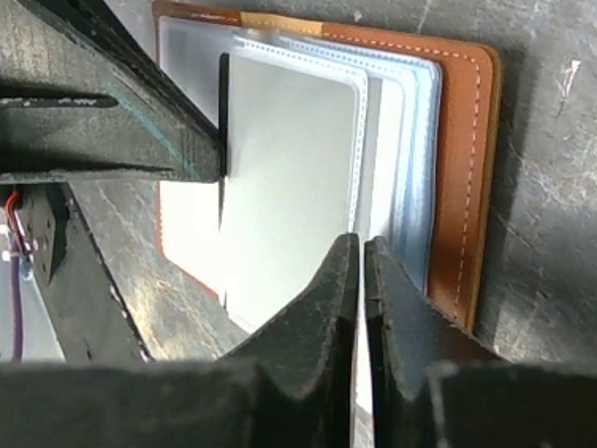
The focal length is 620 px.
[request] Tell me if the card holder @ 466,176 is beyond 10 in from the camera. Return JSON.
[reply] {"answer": false}
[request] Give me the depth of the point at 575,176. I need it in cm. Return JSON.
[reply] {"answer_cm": 11.6}
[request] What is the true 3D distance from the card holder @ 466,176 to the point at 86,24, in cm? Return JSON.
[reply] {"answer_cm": 11.7}
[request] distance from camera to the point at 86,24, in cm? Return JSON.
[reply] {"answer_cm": 17.8}
